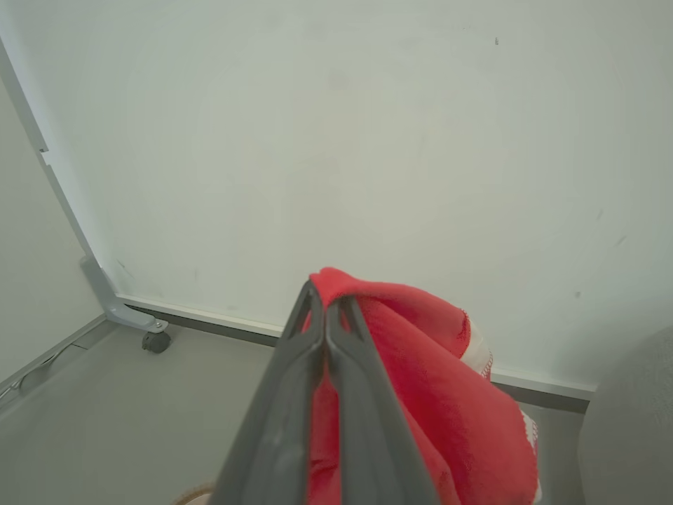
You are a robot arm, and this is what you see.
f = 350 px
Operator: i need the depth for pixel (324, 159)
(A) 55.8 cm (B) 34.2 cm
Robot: (A) 55.8 cm
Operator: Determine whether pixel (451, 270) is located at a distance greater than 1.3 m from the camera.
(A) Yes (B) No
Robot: (B) No
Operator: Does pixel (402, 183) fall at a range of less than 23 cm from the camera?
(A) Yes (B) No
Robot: (B) No
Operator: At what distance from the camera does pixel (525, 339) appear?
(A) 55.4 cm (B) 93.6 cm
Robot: (A) 55.4 cm
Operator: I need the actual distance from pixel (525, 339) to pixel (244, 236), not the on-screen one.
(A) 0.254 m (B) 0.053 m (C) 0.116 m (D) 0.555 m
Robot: (D) 0.555 m
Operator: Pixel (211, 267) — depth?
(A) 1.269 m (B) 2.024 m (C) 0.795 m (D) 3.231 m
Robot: (C) 0.795 m
